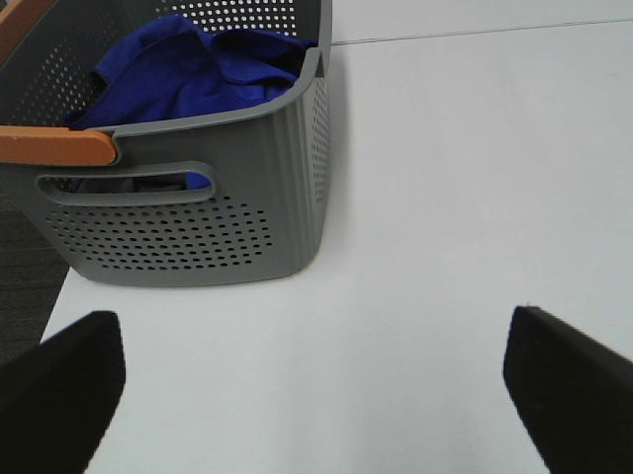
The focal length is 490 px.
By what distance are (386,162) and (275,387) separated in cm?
26.7

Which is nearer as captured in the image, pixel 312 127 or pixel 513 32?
pixel 312 127

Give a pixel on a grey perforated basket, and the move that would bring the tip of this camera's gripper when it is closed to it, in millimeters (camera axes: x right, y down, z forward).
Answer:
(197, 213), offset (-86, -33, 235)

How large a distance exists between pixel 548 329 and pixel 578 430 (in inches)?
0.78

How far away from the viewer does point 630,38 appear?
2.114 feet

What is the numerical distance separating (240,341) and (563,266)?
0.282 metres

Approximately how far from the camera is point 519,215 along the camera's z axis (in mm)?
464

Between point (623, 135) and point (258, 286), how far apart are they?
0.415m

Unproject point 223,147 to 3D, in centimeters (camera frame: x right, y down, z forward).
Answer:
(-5.8, -4.3, 30.7)

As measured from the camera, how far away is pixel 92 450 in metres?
0.106

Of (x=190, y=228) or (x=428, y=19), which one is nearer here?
(x=190, y=228)

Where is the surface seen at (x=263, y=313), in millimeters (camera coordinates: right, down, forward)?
(-44, 84, 418)

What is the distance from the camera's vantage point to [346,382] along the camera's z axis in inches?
14.66

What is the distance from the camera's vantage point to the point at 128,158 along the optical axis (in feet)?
1.015

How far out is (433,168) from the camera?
0.516m

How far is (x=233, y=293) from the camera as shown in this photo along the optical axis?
435mm

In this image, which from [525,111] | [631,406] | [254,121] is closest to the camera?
[631,406]

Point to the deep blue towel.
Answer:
[187, 64]

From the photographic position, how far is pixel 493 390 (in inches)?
14.12
